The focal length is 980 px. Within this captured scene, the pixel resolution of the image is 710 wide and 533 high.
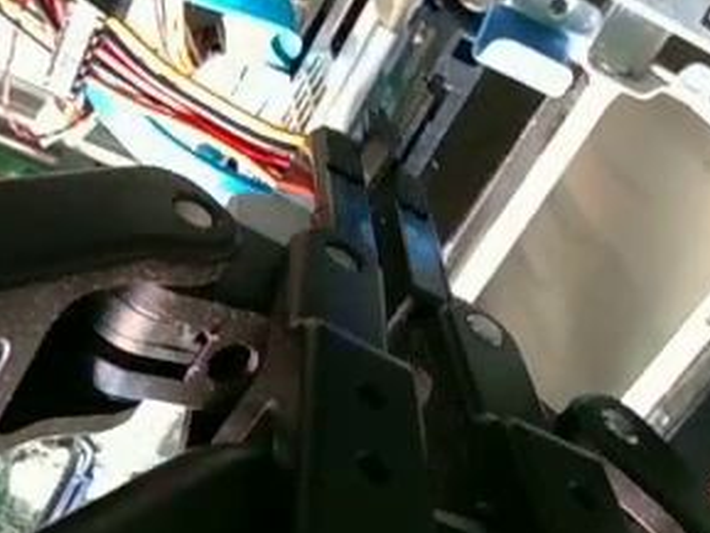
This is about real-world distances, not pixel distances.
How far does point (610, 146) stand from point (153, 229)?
0.21 m

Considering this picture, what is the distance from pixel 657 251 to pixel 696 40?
0.288 ft

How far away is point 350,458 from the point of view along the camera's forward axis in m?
0.08

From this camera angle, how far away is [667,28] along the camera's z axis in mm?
162

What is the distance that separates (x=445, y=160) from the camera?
18.5cm

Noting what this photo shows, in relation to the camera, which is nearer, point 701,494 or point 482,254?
point 701,494

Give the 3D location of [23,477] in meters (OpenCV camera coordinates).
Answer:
(-0.135, 0.086, 0.386)

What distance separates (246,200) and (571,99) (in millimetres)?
72

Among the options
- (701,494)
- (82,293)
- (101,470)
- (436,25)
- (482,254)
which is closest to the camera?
(82,293)

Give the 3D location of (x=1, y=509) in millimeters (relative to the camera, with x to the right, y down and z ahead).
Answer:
(-147, 101, 394)

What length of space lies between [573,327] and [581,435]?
0.515 feet

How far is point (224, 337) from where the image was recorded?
4.45 inches

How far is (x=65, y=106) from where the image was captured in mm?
306

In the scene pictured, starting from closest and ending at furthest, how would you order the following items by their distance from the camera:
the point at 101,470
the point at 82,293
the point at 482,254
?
the point at 82,293, the point at 482,254, the point at 101,470

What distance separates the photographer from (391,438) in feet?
0.29

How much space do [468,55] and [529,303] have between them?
0.448ft

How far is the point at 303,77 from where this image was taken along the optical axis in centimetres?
22.4

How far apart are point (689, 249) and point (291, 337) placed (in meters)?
0.14

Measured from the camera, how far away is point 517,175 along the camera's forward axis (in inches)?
7.41

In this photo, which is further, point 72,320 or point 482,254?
point 482,254

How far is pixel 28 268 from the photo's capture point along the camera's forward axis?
89 millimetres

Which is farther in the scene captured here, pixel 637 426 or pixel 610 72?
pixel 610 72

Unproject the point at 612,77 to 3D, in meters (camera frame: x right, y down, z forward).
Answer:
(0.046, -0.034, 0.178)
